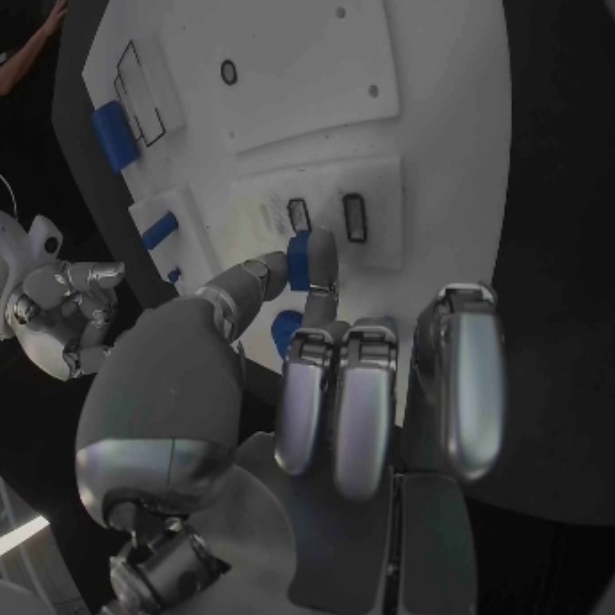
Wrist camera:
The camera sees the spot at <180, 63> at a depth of eleven centimetres.
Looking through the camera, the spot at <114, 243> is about forty-two centimetres away.
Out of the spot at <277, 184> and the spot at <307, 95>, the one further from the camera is the spot at <277, 184>.
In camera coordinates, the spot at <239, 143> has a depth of thirteen centimetres.
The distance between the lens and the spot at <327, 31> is seven centimetres.
